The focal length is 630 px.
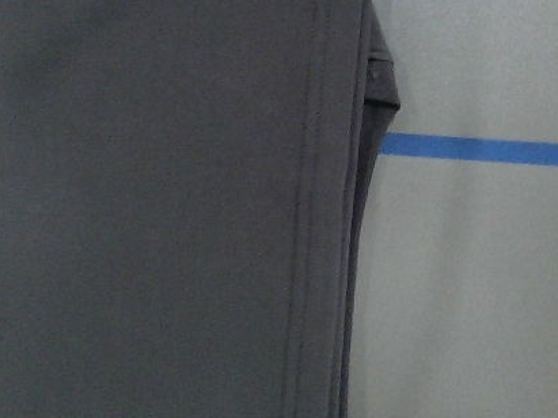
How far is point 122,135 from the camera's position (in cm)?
27.7

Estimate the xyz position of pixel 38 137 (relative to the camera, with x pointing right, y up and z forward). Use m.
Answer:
(-0.106, 0.032, 0.280)

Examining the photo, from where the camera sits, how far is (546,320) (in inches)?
10.60

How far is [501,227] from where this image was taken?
268 millimetres

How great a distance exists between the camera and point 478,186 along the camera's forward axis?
26.8cm

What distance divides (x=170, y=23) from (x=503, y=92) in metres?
0.148

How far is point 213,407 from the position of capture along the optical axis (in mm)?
280

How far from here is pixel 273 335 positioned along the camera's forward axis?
0.277 metres

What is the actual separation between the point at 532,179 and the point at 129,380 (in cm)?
19.6

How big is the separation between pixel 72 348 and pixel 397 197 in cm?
15.6

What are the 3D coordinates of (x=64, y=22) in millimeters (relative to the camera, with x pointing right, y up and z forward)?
(-95, 83, 276)

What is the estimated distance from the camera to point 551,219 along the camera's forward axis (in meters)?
0.267

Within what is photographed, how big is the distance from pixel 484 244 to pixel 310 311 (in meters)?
0.080

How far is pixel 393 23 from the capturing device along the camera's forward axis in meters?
0.266

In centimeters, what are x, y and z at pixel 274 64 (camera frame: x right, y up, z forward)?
(-0.2, 6.3, 26.8)

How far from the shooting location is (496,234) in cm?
26.9

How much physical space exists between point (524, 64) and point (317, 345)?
151 mm

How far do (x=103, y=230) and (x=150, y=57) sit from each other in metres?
0.078
